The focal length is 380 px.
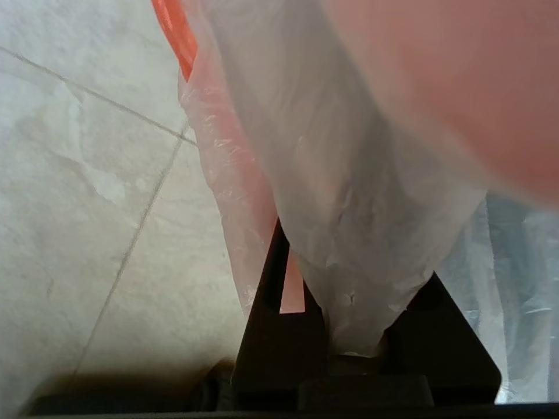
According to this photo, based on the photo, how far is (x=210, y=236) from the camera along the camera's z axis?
0.428m

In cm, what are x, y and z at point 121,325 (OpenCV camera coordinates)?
(-21.4, 15.8, 52.1)

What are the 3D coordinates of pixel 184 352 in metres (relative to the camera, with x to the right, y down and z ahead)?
(-0.136, 0.207, 0.550)

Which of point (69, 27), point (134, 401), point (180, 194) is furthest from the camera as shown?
point (134, 401)

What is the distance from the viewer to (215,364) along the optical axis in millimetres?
564

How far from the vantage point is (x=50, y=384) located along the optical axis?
0.598 m

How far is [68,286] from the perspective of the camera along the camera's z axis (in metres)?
0.482

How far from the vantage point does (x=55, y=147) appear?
0.375 metres

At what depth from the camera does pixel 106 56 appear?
323 mm

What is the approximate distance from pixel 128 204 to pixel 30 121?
11.4 centimetres

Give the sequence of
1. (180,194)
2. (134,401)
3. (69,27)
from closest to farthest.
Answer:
(69,27), (180,194), (134,401)

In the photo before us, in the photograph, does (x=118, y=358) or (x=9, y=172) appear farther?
(x=118, y=358)

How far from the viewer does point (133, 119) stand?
0.353 meters

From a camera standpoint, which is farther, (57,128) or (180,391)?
(180,391)

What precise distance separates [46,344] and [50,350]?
0.58 inches

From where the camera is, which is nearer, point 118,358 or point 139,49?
point 139,49

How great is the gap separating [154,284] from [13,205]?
0.563 ft

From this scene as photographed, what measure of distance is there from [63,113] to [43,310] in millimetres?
290

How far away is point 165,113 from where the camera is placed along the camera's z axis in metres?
0.348

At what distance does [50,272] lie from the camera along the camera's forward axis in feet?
1.543

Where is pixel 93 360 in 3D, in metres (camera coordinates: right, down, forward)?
(-0.272, 0.222, 0.564)

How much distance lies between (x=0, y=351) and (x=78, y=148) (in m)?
0.378

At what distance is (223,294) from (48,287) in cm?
21.8
